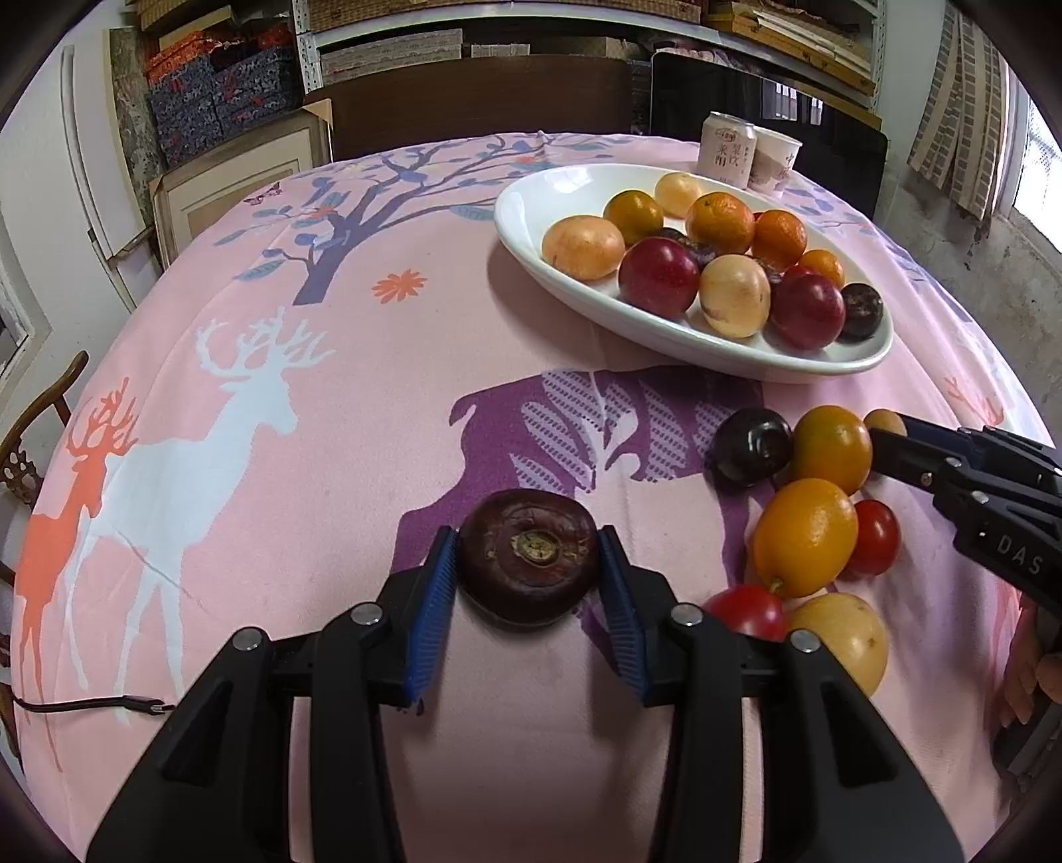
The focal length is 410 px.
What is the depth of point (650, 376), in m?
0.173
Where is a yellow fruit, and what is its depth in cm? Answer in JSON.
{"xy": [805, 534], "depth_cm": 9.7}
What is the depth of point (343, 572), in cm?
12.1
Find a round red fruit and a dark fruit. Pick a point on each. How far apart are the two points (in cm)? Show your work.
Round red fruit: at (658, 271), depth: about 16.2 cm
Dark fruit: at (529, 546), depth: about 10.8 cm
Offset across the image: about 11.8 cm
Depth offset = 16.2 - 10.8 = 5.4 cm
Straight-line distance = sqrt(offset across the image^2 + depth offset^2) = sqrt(11.8^2 + 5.4^2) = 13.0 cm
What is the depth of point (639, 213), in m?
0.210
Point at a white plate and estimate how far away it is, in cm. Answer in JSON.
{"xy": [539, 199], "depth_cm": 23.8}
